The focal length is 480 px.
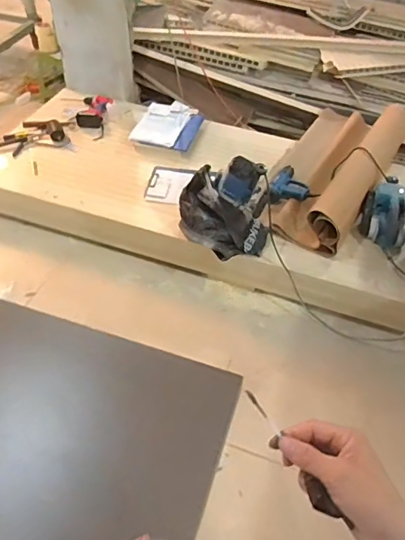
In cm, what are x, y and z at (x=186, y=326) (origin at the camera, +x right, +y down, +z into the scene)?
(-5.5, 19.6, 176.7)

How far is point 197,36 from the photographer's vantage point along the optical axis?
2557 millimetres

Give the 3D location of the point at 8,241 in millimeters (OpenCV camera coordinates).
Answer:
(-892, -139, 2261)

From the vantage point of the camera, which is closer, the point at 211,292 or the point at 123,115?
the point at 211,292

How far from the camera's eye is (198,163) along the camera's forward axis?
2214 millimetres

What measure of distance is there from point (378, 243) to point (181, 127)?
1.101 metres

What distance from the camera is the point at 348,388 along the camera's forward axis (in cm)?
189.6

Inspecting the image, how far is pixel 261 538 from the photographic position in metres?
1.440

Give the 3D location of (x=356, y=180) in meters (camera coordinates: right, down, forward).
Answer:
(0.624, -0.363, 1.870)

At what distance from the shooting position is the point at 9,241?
2.262 metres

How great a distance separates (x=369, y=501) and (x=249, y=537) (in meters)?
1.124

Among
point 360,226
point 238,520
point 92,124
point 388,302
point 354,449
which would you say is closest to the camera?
point 354,449

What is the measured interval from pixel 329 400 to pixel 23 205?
4.969 feet

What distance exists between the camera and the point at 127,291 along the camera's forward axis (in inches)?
74.14

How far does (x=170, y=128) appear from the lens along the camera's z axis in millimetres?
2306

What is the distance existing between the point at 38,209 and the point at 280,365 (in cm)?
121.7

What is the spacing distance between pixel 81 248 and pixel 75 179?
0.311 meters

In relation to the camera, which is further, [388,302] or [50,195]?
[50,195]

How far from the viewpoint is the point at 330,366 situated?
1897 mm

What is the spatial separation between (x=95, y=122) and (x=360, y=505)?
7.413ft

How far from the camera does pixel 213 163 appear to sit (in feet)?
7.217

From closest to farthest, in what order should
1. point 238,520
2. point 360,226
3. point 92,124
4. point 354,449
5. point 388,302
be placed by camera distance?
1. point 354,449
2. point 238,520
3. point 388,302
4. point 360,226
5. point 92,124

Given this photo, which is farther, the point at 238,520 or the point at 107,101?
the point at 107,101
